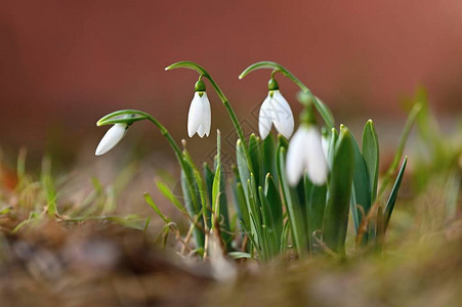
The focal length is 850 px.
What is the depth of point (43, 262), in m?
0.325
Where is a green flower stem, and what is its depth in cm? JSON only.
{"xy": [144, 116], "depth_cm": 37.8}
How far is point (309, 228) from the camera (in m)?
0.364
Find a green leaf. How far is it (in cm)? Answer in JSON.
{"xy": [339, 193], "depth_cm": 34.9}
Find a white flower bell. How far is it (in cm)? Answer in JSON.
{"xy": [276, 113], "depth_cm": 35.8}
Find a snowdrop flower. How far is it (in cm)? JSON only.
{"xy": [306, 156], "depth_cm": 31.1}
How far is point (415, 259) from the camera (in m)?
0.305
